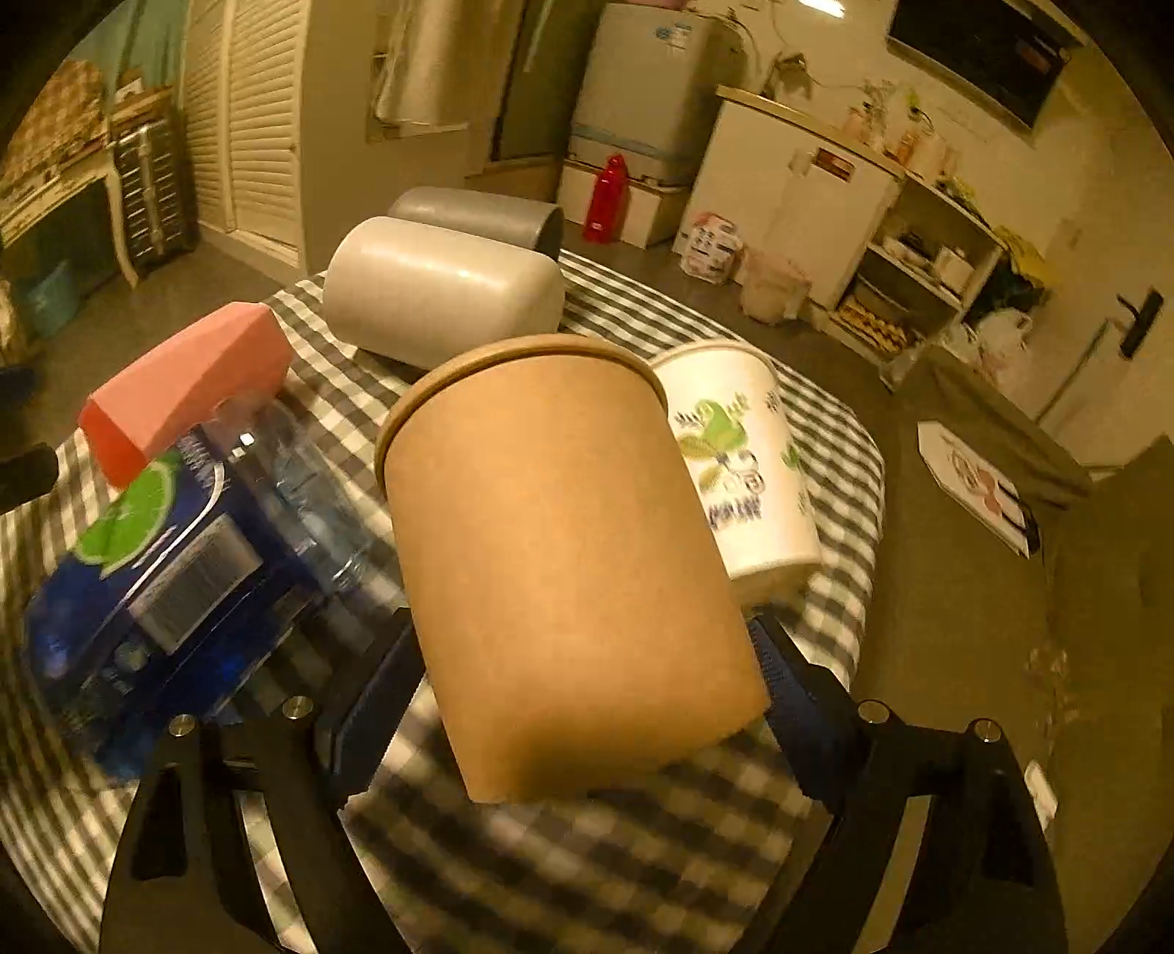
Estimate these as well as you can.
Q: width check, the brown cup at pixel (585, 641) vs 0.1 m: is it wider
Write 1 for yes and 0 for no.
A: 0
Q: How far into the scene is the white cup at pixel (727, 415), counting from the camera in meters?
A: 0.139 m
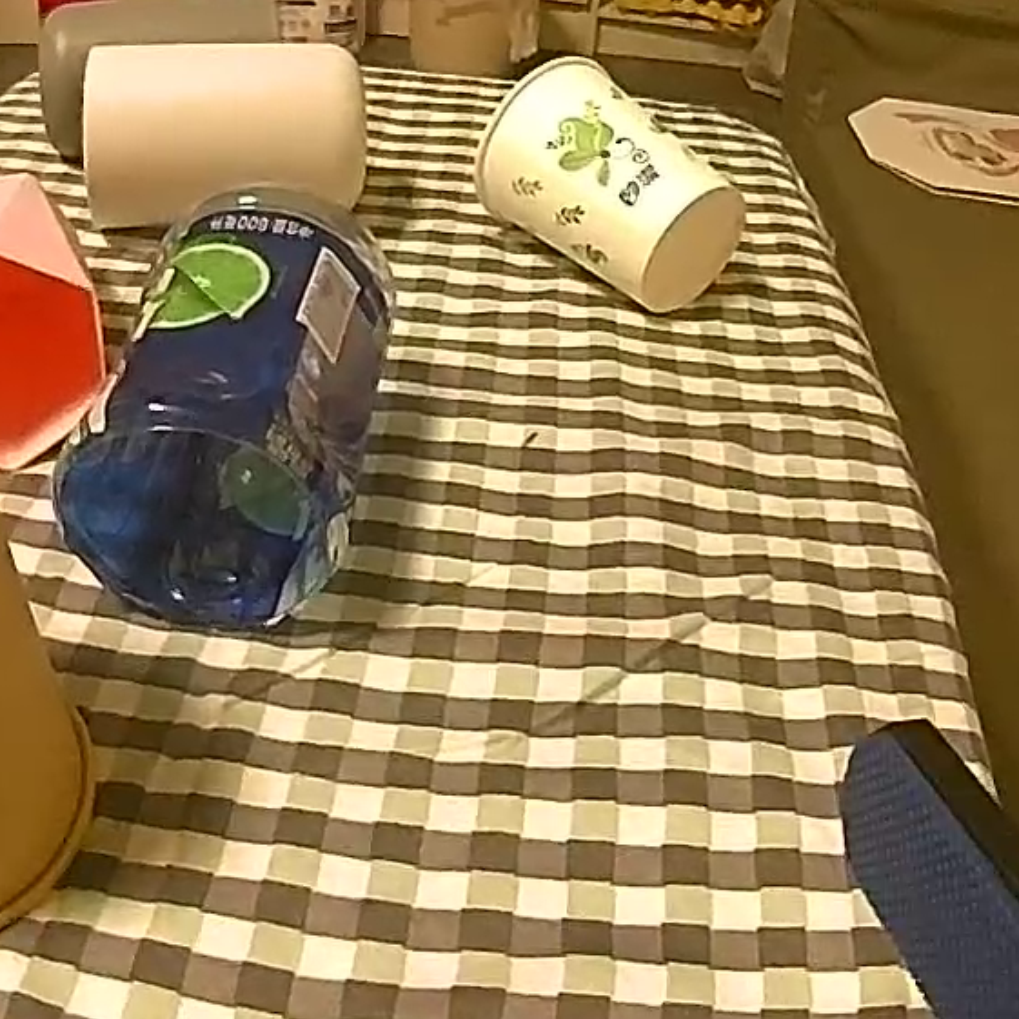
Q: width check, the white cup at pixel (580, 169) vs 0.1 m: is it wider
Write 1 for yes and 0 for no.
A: 0
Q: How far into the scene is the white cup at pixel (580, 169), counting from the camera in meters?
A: 0.377 m
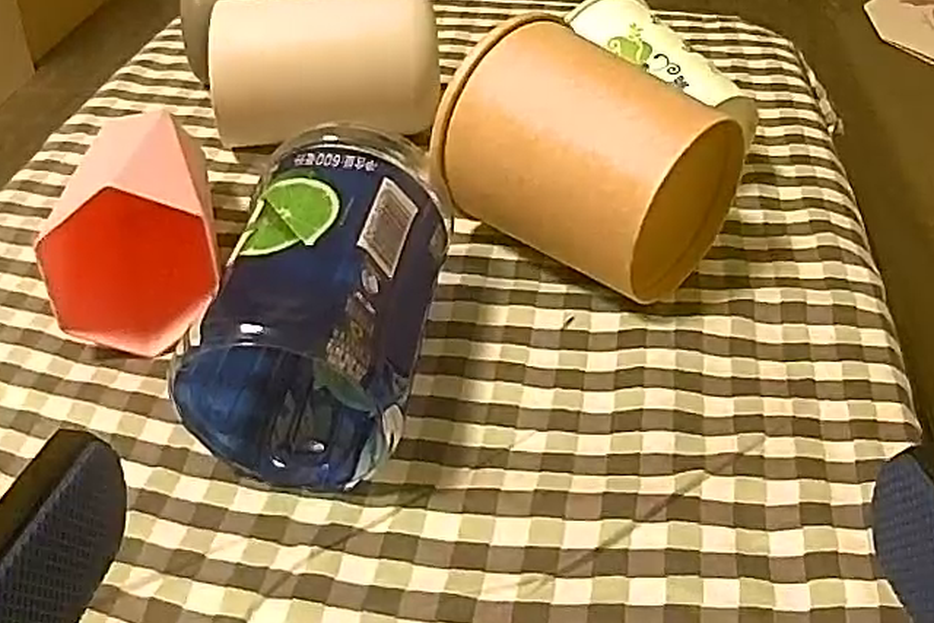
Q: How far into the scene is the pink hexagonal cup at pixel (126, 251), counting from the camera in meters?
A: 0.282 m
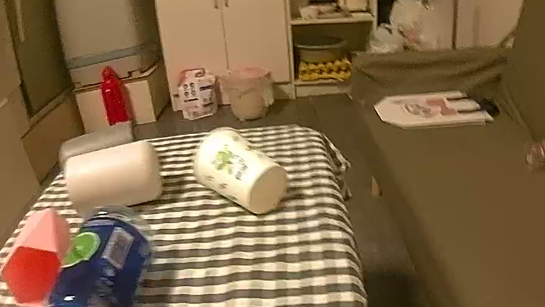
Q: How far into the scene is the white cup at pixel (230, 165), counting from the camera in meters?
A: 0.365 m
